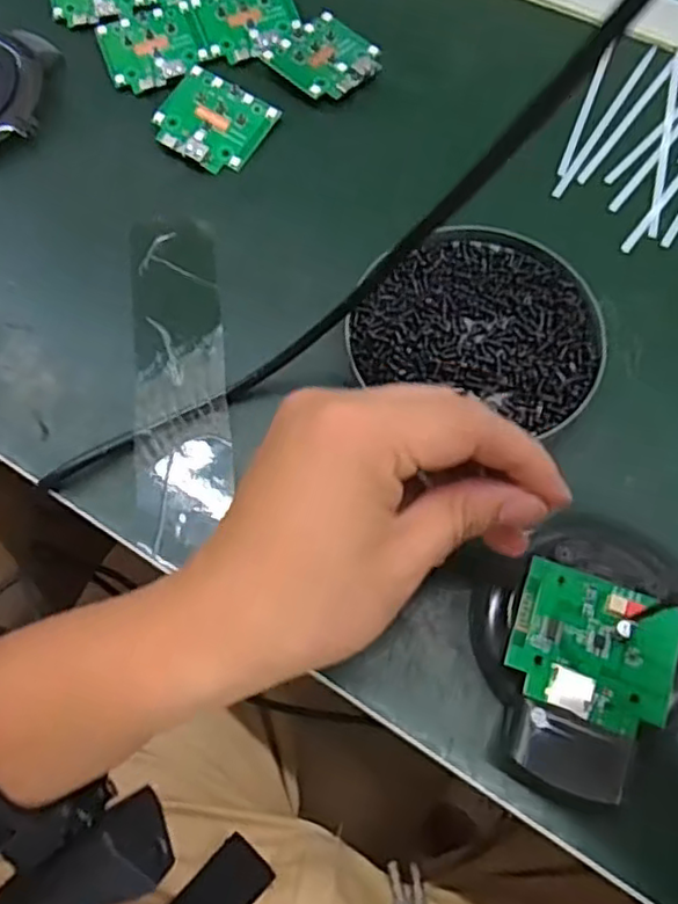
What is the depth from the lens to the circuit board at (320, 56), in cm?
42.8
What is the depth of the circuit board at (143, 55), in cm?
43.9
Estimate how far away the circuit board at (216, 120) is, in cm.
41.2
